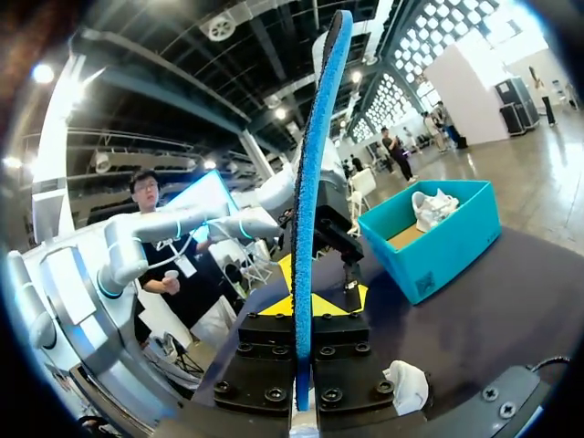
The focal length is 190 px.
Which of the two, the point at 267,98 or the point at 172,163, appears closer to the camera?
the point at 172,163

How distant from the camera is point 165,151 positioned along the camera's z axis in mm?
4395

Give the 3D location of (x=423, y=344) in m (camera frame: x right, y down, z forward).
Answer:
(0.202, 0.203, 0.232)

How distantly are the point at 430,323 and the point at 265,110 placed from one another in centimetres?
726.5

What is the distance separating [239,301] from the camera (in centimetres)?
290.4

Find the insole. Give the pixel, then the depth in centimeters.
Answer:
[315,174], 6.4 centimeters

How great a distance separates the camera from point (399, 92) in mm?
5397

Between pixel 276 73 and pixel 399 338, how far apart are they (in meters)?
6.34

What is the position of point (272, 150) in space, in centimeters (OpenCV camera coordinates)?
(-124.4, -285.7, 693.3)

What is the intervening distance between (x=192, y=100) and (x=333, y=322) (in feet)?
19.17

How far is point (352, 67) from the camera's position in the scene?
487.4 cm

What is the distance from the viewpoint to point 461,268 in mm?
305

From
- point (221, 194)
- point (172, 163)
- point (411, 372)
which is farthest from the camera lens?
point (172, 163)

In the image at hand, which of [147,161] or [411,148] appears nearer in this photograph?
[147,161]

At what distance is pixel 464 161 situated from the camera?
10.119 feet

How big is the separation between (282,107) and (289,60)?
196.4 centimetres

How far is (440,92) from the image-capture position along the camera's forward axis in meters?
3.79

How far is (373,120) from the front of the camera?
6.34m
